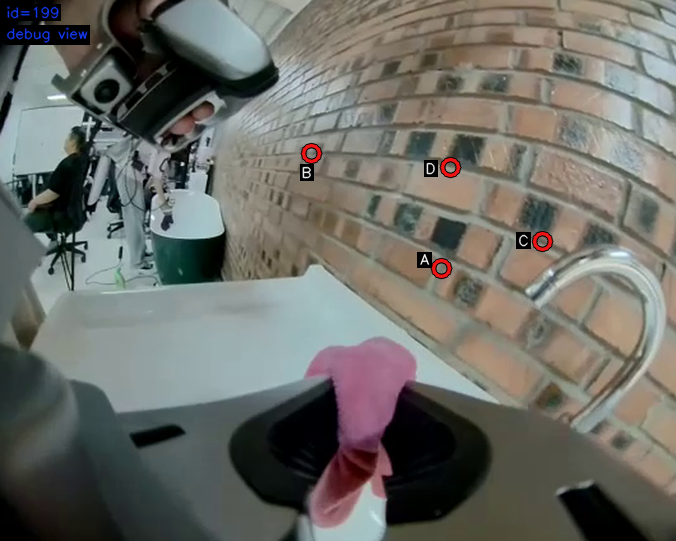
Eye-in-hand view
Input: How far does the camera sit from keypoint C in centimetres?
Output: 14.5 centimeters
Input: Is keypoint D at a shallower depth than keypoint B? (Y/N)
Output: Y
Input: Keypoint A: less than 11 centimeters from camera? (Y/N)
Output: N
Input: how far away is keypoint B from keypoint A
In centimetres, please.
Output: 46.6 centimeters
